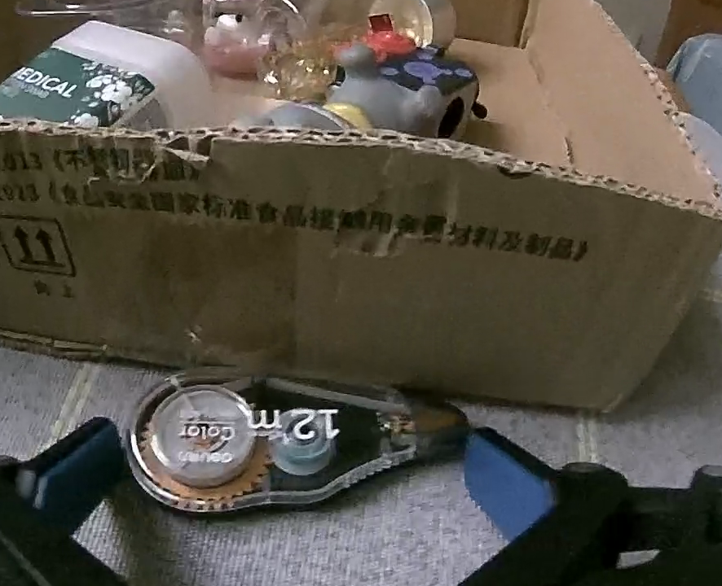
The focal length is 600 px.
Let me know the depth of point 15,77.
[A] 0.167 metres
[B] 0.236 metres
[A] 0.167 metres

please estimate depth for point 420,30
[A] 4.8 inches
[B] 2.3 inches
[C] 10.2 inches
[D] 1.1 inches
[C] 10.2 inches

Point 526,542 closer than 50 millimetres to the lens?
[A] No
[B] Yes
[A] No

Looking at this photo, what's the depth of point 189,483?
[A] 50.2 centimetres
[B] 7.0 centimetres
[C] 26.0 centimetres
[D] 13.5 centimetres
[D] 13.5 centimetres

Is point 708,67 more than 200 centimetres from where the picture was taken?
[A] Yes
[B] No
[B] No

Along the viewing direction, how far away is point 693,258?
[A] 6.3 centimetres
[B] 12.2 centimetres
[B] 12.2 centimetres

